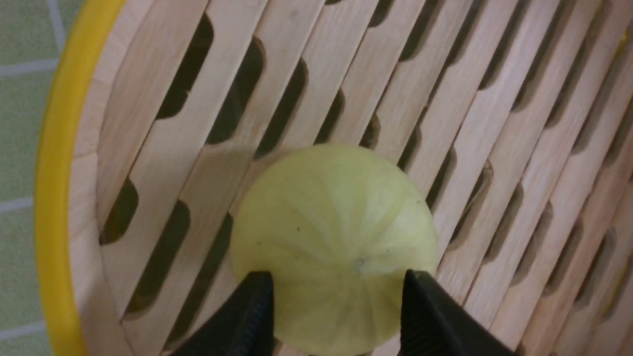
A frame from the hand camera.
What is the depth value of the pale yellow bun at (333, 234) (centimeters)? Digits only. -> 11.5
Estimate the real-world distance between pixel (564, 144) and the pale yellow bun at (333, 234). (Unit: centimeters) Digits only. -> 10.0
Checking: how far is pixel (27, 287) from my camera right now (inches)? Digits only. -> 5.7
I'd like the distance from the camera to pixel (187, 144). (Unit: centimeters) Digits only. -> 12.6
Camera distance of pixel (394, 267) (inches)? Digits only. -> 4.6
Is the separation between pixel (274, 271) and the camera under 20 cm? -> Yes
